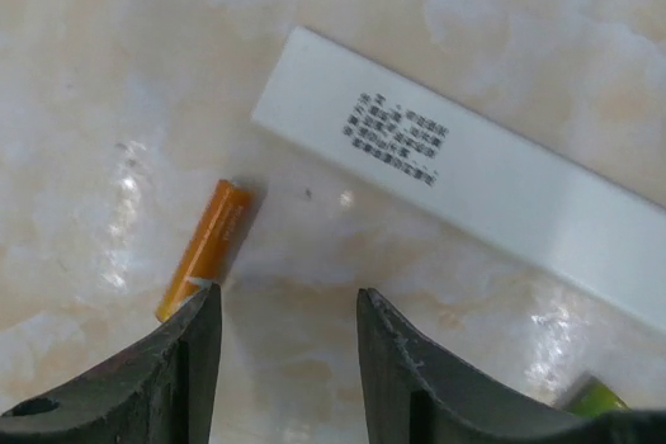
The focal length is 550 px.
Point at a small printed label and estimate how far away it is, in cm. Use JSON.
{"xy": [391, 131], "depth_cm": 14.5}
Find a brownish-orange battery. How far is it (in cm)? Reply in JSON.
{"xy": [218, 228], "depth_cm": 14.9}
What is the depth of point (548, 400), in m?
0.148
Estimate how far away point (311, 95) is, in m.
0.147
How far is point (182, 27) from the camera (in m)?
0.152
